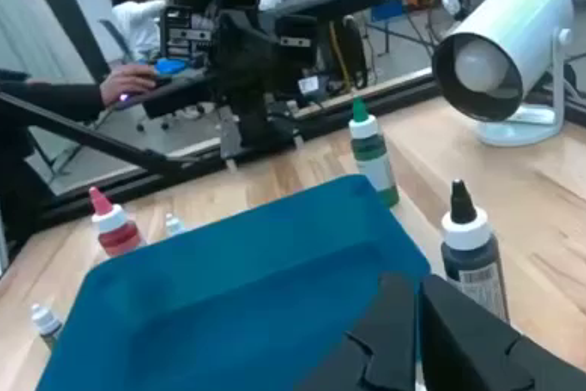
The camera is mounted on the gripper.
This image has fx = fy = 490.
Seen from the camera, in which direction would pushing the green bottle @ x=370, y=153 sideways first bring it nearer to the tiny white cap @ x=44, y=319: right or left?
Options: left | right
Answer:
left
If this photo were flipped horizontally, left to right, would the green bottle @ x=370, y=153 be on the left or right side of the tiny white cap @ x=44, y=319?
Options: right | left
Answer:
left
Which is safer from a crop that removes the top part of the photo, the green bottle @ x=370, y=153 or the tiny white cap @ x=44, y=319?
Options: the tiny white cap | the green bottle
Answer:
the tiny white cap
